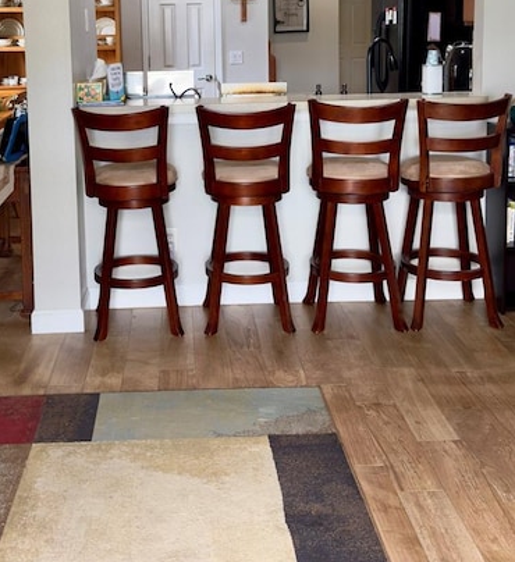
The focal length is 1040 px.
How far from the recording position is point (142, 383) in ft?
13.1

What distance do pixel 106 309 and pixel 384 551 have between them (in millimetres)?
2147

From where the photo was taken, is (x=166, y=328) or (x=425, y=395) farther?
(x=166, y=328)

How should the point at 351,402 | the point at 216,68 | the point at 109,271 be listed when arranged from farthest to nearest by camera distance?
1. the point at 216,68
2. the point at 109,271
3. the point at 351,402

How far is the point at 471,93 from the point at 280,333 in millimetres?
1530

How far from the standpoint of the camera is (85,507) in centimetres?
296

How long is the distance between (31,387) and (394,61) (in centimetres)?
460

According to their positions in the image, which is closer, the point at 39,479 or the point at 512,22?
the point at 39,479

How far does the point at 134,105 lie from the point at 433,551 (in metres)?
2.80

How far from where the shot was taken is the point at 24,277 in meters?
4.79

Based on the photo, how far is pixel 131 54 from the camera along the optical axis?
8660 mm

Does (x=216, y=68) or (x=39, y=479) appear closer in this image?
(x=39, y=479)

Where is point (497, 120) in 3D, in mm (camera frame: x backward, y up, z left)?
(-4588, 706, -1052)

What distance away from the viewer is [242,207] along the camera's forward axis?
16.3ft

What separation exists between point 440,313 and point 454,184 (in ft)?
2.17

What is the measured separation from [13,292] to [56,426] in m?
1.53

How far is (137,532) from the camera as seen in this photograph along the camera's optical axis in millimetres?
2819

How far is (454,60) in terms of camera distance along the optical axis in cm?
654

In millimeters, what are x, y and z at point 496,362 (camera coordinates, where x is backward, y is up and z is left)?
(-4186, -319, -941)

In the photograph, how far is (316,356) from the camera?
4266 mm

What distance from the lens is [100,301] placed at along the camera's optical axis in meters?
4.53

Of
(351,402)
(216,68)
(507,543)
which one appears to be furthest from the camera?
(216,68)

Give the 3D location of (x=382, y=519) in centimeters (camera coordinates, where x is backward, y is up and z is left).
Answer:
(-289, -65, -34)
